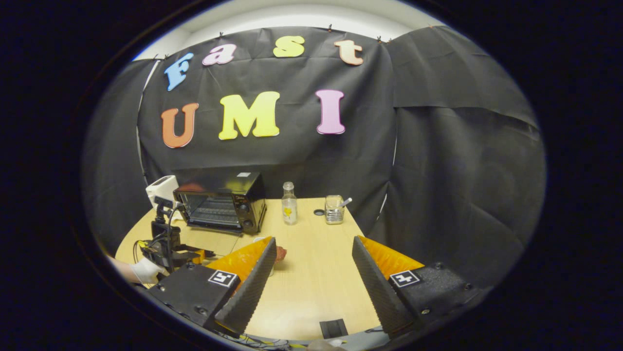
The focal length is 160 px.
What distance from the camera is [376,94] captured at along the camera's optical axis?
763 millimetres

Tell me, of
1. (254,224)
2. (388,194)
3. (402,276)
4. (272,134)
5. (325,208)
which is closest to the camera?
(402,276)

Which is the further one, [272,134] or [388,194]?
[388,194]

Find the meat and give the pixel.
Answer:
(281, 253)

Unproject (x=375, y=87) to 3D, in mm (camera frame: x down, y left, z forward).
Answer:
(-646, -389, 747)

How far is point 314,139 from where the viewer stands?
0.835 m

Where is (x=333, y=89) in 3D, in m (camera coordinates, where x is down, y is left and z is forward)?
(-0.580, -0.122, 0.742)

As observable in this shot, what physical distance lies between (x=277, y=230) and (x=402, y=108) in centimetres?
99.0

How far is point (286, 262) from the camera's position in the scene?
0.407m

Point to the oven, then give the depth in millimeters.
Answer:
(221, 200), 620 millimeters

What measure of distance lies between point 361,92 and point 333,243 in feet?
2.957

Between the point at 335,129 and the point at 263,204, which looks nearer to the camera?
the point at 263,204

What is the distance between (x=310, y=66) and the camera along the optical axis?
2.226 feet

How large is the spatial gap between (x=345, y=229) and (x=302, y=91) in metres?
0.813

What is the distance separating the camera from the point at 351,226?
0.578 m

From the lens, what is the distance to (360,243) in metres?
0.123

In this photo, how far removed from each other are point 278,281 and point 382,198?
2.985 ft

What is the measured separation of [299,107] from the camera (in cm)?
76.9

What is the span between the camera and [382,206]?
1.028m
